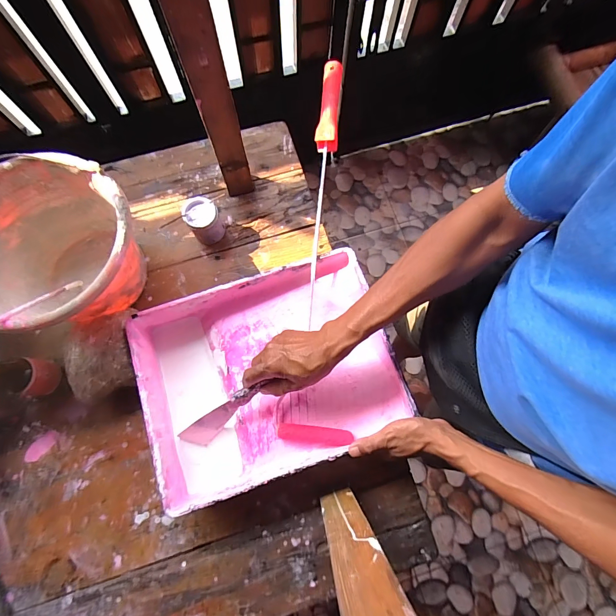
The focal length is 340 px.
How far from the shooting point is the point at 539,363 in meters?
0.30

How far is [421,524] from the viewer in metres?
0.51

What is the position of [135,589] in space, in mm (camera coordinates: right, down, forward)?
(-245, 401, 486)

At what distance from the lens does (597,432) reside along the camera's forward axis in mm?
260

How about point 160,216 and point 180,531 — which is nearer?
point 180,531

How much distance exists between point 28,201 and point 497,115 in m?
1.88

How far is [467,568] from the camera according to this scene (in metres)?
1.15

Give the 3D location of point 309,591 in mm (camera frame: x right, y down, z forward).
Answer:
(2, 403, 486)

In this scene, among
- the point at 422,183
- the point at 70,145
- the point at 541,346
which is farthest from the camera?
the point at 422,183

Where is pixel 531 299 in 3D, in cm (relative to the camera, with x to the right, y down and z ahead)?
(21.1, -0.8, 32.3)

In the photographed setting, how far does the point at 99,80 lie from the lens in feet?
2.99

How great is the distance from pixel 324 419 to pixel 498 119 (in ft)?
5.88

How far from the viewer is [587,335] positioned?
0.27 metres

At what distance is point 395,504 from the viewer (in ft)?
1.68

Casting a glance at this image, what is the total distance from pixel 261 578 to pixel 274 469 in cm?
17.1

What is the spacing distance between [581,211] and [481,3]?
1239mm

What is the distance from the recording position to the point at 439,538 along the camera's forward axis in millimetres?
1173

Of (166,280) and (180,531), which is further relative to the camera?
(166,280)

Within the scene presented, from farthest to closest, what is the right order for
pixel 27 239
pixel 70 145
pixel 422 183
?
pixel 422 183, pixel 70 145, pixel 27 239

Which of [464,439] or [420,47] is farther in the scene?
[420,47]

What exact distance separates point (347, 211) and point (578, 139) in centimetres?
124.7

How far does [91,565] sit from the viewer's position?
0.49 m

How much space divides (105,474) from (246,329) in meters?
0.31
